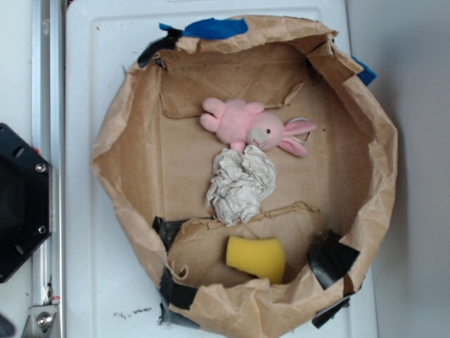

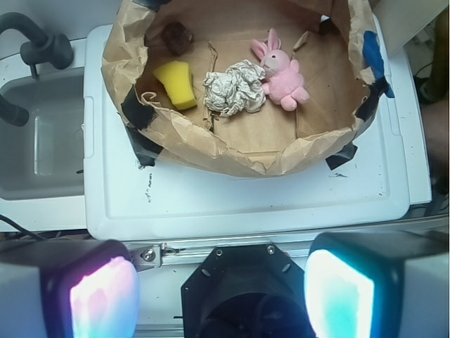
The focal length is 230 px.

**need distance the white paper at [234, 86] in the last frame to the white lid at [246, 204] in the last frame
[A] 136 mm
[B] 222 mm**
A

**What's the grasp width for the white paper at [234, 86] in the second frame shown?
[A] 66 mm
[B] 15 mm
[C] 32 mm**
A

